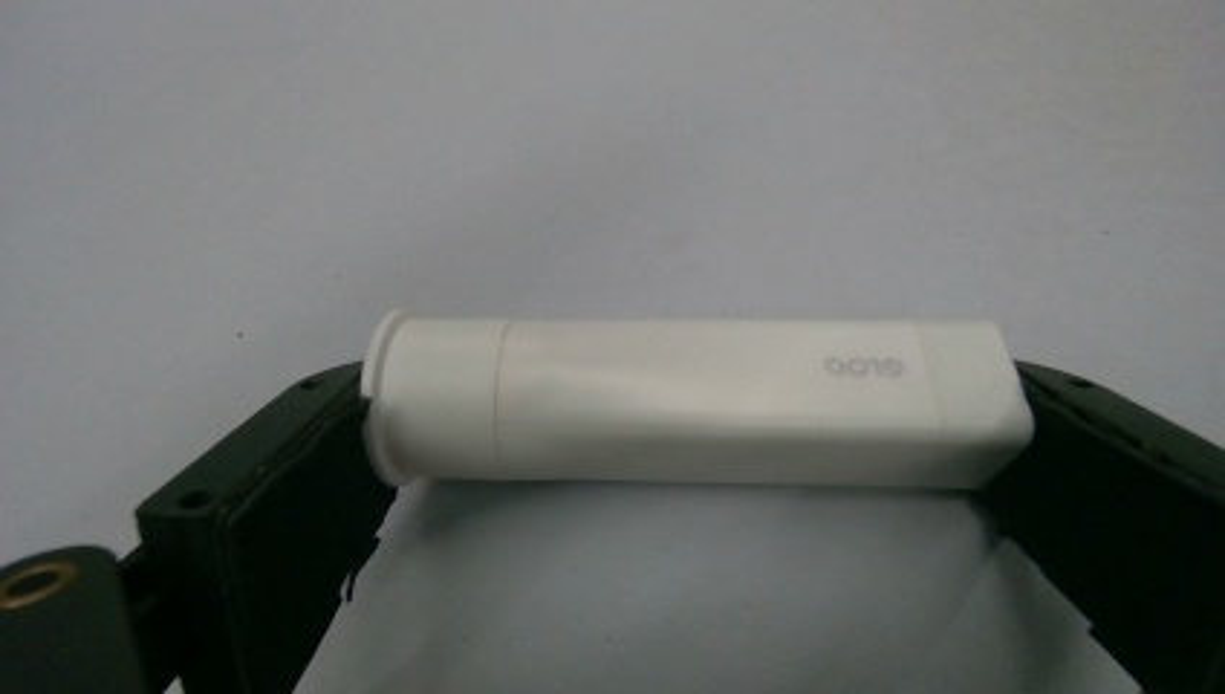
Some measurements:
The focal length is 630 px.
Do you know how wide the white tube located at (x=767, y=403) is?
My estimate is 2.1 centimetres.
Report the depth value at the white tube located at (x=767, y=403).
That's 7.5 centimetres.
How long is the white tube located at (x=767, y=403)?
8.0 centimetres, roughly.
